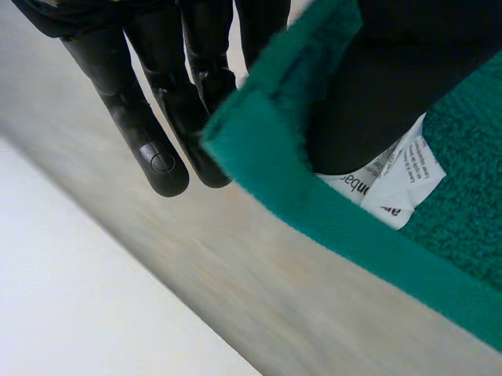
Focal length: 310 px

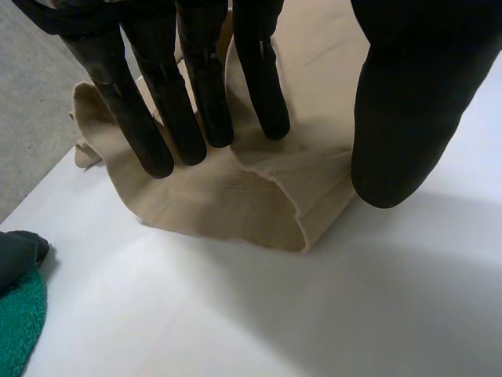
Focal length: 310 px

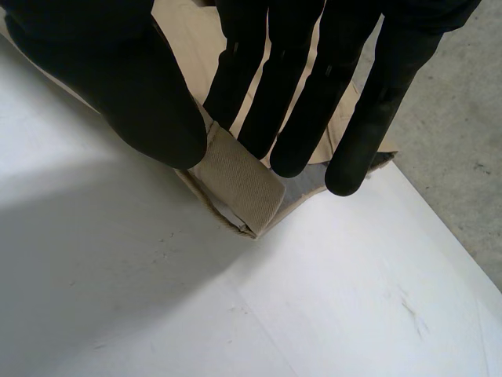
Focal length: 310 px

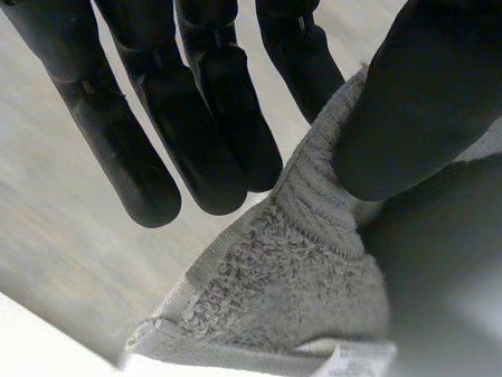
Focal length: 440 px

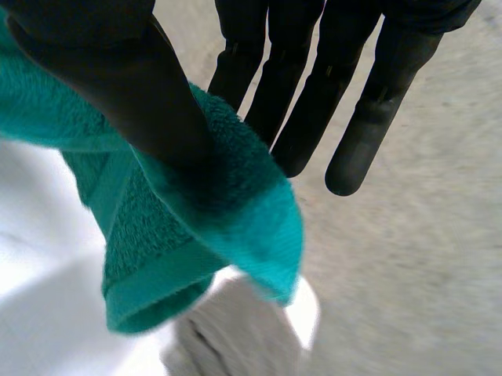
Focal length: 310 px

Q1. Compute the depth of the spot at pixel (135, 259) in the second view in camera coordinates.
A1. 7.9 inches

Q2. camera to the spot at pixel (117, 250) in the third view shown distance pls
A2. 5.3 inches

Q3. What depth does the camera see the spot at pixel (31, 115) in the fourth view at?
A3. 23.6 inches

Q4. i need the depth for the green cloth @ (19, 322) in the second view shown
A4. 8.0 inches

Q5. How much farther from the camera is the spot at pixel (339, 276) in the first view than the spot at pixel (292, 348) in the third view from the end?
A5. 12.9 inches

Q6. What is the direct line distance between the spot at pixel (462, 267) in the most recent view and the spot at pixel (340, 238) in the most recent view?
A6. 9.6 inches

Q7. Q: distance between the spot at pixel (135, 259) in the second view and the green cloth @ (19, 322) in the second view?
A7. 3.6 inches

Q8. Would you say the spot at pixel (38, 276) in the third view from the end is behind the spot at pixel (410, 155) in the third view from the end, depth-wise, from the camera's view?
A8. No

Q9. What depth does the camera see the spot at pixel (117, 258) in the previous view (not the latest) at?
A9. 25.4 inches

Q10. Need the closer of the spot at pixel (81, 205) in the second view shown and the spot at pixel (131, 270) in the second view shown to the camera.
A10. The spot at pixel (131, 270) in the second view shown

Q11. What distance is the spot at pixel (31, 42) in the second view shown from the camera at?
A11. 20.7 inches

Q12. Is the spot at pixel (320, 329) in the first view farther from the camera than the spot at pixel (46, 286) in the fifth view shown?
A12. Yes

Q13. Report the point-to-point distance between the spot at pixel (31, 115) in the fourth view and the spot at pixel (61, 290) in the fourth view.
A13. 9.7 inches

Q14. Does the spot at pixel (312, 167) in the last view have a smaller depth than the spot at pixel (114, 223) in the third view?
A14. No

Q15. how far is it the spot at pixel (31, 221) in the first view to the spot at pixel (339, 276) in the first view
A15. 25.4 inches

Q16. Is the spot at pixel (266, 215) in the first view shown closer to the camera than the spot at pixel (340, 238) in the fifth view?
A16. Yes

